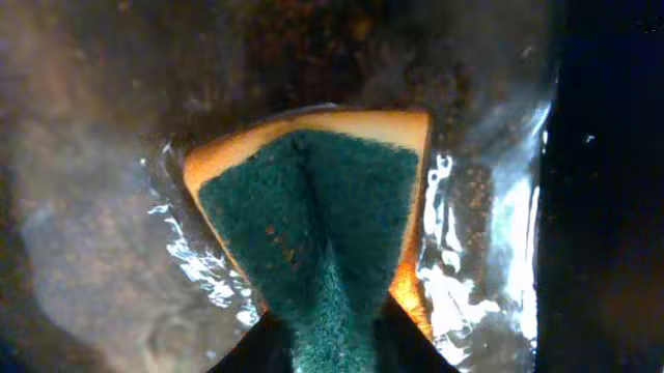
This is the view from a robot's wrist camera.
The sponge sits 3.9 centimetres from the gripper's fingertips.
